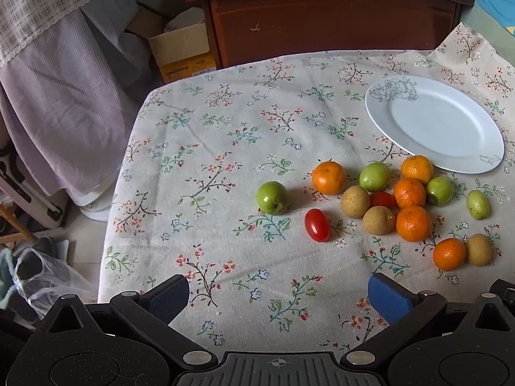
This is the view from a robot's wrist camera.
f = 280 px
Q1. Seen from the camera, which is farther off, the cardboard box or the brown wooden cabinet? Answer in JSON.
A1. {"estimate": "cardboard box"}

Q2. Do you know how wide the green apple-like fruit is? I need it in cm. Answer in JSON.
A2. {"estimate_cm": 2.8}

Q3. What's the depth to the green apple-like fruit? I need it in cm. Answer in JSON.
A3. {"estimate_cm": 23.8}

